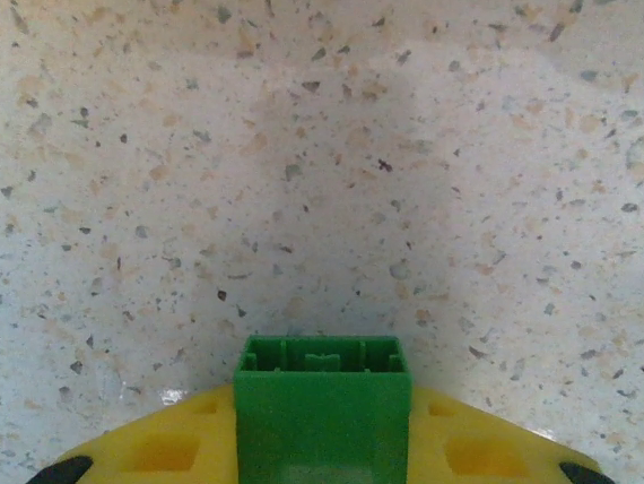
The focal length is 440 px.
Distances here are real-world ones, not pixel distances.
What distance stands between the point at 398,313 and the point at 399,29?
5.3 centimetres

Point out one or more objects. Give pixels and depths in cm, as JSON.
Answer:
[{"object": "table", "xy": [318, 149], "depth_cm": 8.2}, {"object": "green lego", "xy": [322, 415], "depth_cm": 7.7}]

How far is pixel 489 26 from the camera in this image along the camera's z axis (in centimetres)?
7.7

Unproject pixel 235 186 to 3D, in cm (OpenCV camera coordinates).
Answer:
(-1.6, -1.1, 8.4)

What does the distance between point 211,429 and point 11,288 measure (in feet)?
0.177

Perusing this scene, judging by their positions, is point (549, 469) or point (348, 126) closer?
point (549, 469)

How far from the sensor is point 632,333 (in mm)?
89

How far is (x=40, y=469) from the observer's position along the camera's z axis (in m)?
0.100

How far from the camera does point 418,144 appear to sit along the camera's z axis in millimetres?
81

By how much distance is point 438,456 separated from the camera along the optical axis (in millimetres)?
64

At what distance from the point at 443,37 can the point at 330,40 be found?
2.0 cm

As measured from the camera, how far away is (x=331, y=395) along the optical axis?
0.076m

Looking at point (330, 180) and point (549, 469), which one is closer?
point (549, 469)

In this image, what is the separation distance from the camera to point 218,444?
67 millimetres

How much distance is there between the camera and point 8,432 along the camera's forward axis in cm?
9.8

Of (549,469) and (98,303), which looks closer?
(549,469)

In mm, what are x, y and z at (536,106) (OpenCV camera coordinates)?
(39, -24, 80)
